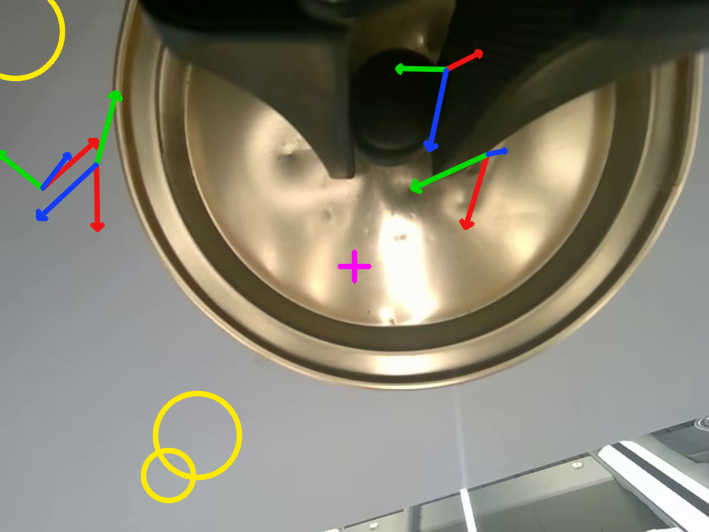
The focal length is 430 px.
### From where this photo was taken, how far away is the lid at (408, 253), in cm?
approx. 14 cm

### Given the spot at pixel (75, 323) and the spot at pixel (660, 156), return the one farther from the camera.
the spot at pixel (75, 323)

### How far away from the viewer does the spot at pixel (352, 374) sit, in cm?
approx. 14 cm

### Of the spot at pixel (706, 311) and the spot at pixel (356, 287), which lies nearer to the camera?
the spot at pixel (356, 287)

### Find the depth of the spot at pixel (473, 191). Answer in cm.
approx. 14 cm

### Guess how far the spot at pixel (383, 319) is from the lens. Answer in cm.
approx. 15 cm

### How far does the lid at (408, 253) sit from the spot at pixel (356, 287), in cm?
approx. 2 cm

